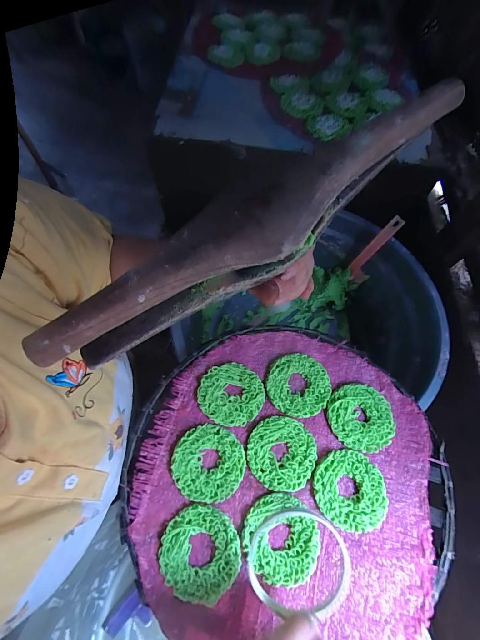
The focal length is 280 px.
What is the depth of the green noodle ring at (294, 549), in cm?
29.8
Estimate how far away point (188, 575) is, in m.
0.287
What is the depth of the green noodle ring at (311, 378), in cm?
36.0
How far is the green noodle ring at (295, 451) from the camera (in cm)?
33.1
